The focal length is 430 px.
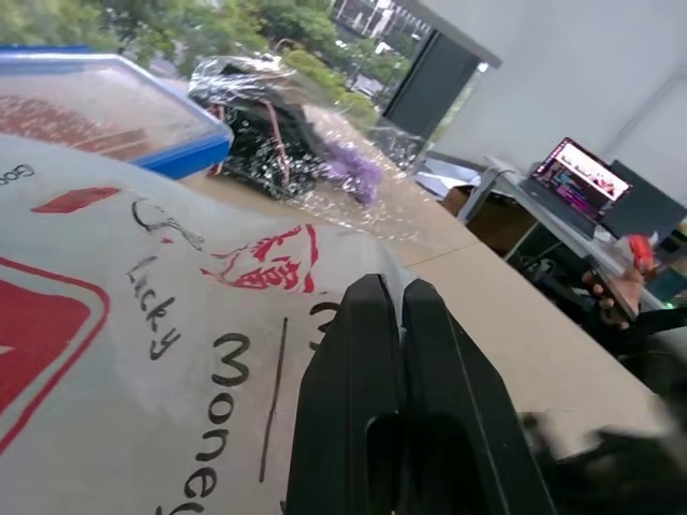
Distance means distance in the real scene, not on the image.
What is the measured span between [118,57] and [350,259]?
0.364 m

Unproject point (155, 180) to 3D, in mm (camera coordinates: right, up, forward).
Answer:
(-70, 29, 157)

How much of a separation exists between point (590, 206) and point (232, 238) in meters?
1.651

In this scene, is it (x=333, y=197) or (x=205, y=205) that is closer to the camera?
(x=205, y=205)

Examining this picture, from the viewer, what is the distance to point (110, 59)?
0.360 meters

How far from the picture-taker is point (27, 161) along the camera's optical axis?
14.5cm

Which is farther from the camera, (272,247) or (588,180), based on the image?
(588,180)

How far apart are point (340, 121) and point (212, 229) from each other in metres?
0.490

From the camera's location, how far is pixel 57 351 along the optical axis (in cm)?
11.5

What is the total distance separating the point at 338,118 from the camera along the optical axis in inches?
23.57

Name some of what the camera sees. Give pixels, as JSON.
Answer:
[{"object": "printed film", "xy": [162, 355]}]

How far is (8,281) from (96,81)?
0.868ft

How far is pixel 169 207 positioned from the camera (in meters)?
0.148

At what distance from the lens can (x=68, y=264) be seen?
12.7cm

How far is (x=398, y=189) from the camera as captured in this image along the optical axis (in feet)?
2.117

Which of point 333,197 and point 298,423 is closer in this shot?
point 298,423

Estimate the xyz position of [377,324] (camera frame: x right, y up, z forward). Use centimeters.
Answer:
(0.6, -1.2, 7.6)

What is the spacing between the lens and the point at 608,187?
4.789ft
